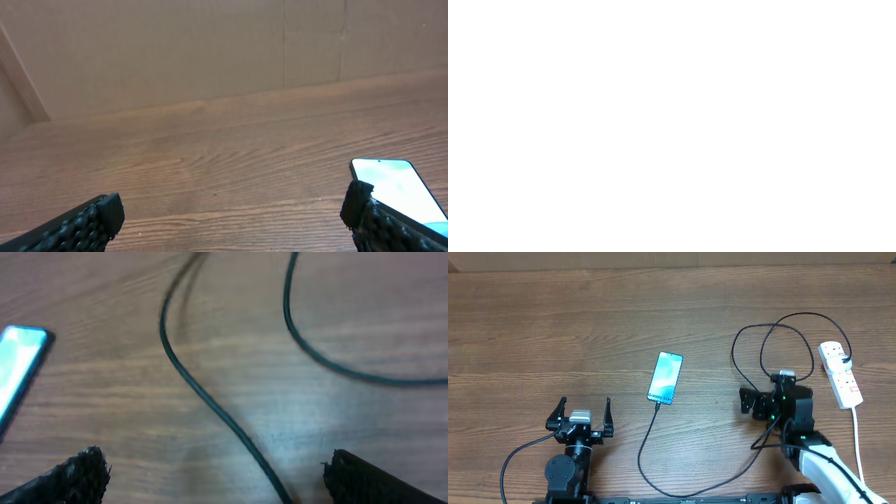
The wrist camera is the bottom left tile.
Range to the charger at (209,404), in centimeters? About 16.1 centimeters.
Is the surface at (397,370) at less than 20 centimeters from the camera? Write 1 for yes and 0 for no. 1
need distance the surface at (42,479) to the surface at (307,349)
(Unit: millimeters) About 153 millimeters.
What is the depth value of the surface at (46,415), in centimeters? About 21.1 centimeters.
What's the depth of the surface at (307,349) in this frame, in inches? About 6.2 inches.
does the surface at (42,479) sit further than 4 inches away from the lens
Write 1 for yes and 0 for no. 0
